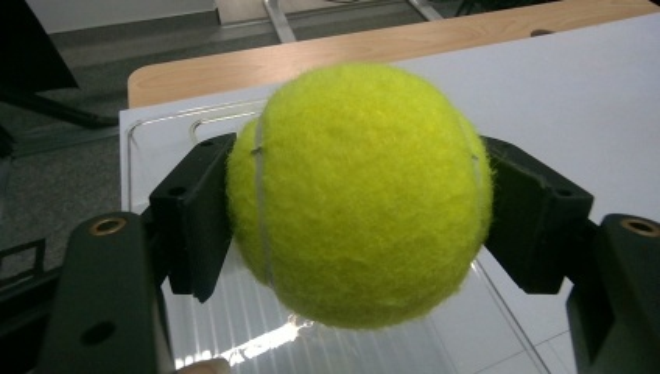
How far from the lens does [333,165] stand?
0.181ft

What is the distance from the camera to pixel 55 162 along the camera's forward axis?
111.1 cm

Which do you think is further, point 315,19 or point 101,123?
point 315,19

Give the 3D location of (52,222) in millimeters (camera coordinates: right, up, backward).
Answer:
(-822, -103, -991)

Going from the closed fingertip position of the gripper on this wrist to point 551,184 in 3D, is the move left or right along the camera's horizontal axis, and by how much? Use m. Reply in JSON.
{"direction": "right", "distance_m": 0.046}

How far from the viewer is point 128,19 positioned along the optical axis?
4.992ft

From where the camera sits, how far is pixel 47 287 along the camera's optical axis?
0.07 meters

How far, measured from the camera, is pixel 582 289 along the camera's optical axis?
7.2cm

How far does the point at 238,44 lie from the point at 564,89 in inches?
58.26

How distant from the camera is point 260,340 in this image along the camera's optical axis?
8.00 inches

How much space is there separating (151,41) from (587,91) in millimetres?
1694

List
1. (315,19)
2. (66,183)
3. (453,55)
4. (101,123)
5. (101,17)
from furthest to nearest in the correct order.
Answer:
(315,19), (101,17), (101,123), (66,183), (453,55)

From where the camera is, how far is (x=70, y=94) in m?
1.30

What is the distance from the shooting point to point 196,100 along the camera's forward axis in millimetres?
336

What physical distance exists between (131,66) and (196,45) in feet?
0.95

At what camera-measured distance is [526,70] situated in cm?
39.0

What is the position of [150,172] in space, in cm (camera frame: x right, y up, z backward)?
(-14.5, 1.2, -27.2)

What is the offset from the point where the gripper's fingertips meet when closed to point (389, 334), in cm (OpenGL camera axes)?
(3.3, -9.6, -10.3)

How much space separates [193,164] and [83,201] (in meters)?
1.20

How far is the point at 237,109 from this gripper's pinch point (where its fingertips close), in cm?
24.4

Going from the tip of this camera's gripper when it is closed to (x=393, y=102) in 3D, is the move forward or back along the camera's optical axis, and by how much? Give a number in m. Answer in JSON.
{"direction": "back", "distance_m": 0.048}

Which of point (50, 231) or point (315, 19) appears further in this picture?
point (315, 19)

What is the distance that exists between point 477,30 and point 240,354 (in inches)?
19.95

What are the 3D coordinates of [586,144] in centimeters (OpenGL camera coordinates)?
(24.8, 4.2, -32.4)

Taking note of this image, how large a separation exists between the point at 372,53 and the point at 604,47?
0.30 m

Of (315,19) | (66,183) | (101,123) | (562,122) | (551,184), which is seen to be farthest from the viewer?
(315,19)

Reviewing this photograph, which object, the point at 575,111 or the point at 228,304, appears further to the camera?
the point at 575,111
